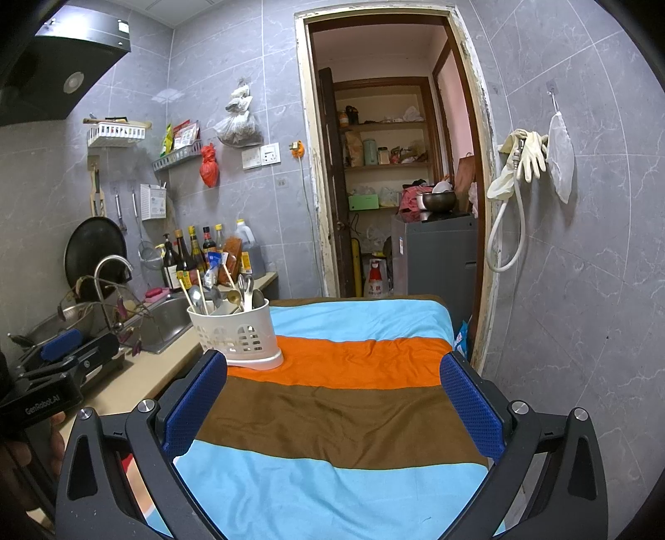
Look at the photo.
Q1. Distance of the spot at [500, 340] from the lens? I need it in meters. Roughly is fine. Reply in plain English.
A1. The depth is 1.01 metres.

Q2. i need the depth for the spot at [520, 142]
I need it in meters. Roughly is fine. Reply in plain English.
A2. Roughly 0.61 metres.

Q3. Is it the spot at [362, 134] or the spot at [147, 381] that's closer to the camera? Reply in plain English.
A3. Closer: the spot at [147, 381]

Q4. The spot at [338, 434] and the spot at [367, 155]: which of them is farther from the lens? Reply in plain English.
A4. Looks like the spot at [367, 155].

